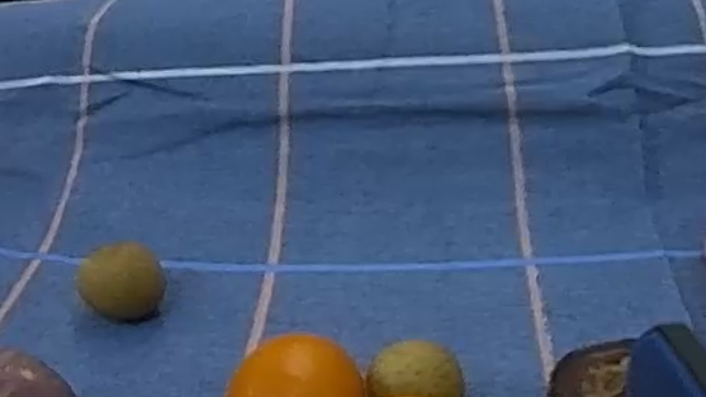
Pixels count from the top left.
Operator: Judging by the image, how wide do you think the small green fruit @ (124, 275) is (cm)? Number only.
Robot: 3.0
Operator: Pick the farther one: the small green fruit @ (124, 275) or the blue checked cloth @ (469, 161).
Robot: blue checked cloth
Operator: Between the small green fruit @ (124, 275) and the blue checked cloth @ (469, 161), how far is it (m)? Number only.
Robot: 0.136
